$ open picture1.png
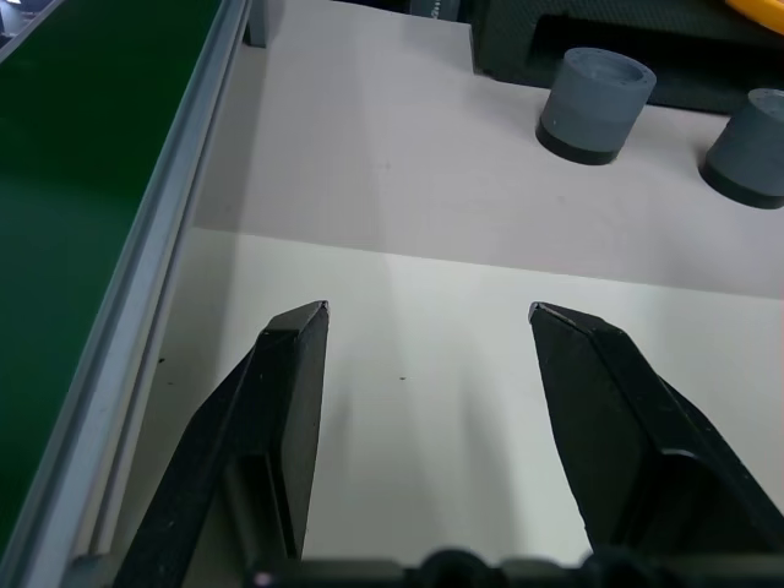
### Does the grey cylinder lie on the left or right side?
right

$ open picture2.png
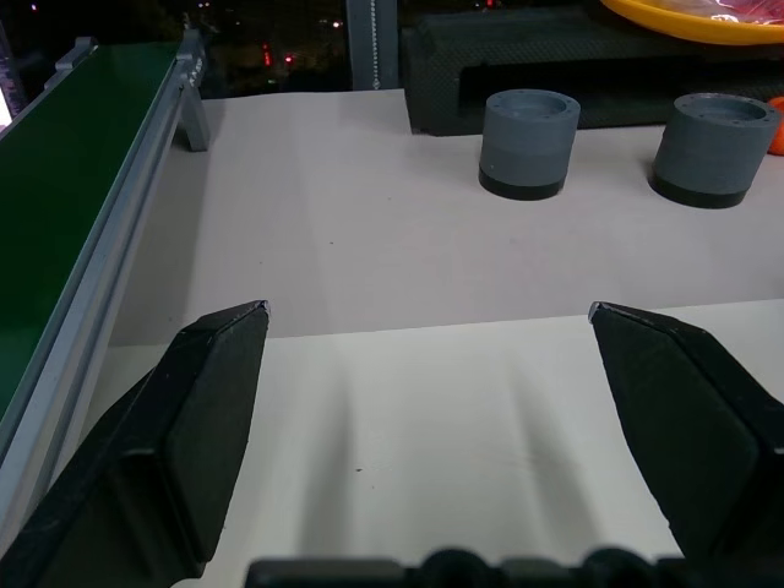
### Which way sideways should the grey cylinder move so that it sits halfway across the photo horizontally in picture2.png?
left

